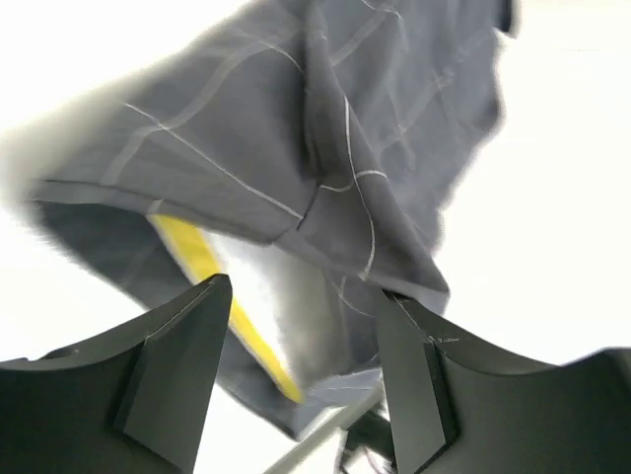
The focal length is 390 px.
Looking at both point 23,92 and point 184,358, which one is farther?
point 23,92

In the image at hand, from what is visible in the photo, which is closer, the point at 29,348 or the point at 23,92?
the point at 23,92

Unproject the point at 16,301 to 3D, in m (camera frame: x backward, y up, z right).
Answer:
(-0.203, -0.032, -0.159)

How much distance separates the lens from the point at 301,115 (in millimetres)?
205

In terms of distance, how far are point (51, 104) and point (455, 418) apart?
0.742ft

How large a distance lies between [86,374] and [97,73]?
20.4cm

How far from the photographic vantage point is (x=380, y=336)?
13.3 centimetres

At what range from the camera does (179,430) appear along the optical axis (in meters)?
0.097

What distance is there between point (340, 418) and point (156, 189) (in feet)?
1.952

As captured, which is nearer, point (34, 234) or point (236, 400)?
point (34, 234)

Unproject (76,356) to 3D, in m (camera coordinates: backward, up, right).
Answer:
(-0.070, -0.021, -0.044)

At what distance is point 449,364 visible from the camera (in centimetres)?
6.8

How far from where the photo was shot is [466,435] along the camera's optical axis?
2.41 inches

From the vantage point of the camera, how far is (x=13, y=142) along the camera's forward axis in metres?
0.185

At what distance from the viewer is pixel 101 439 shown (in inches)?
2.58

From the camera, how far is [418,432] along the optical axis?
83 mm

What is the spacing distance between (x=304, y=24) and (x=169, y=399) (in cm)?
21.9
